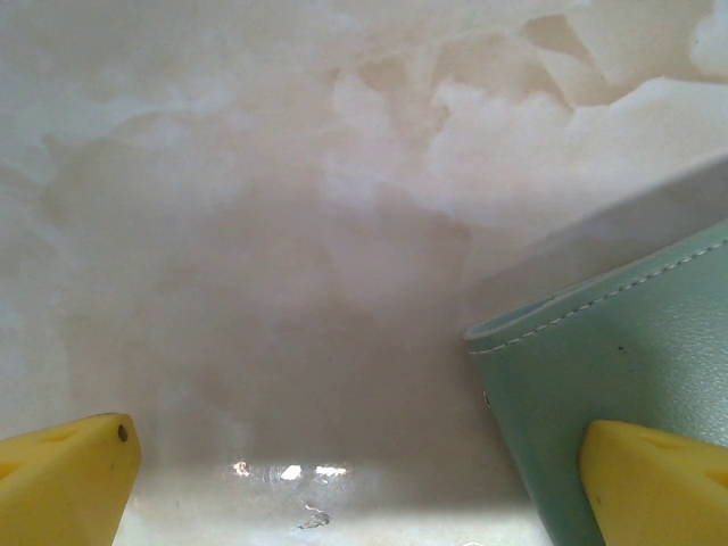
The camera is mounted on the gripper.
1. which way to nudge the arm for the sage-green wallet, left or right
Right.
2. In the eye-in-hand camera, how far vertically is the sage-green wallet from the gripper's approach line?
Up by 2.1 cm.
